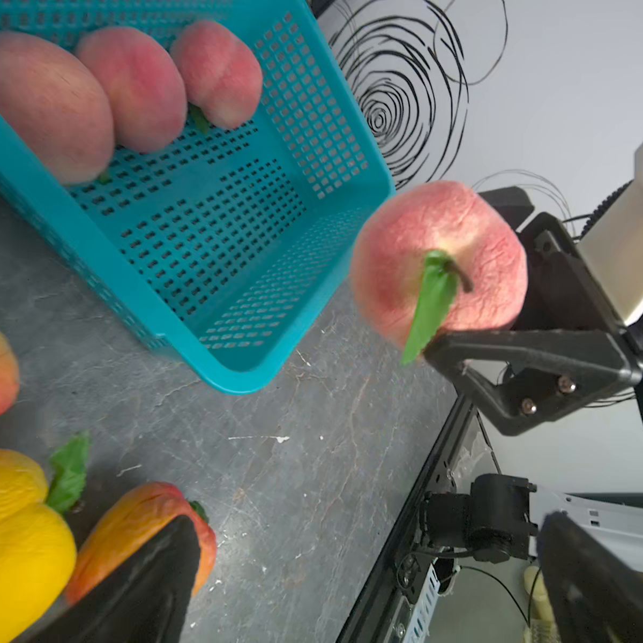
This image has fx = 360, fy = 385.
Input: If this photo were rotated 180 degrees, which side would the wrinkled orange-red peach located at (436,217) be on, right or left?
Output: left
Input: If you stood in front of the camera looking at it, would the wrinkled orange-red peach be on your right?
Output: no
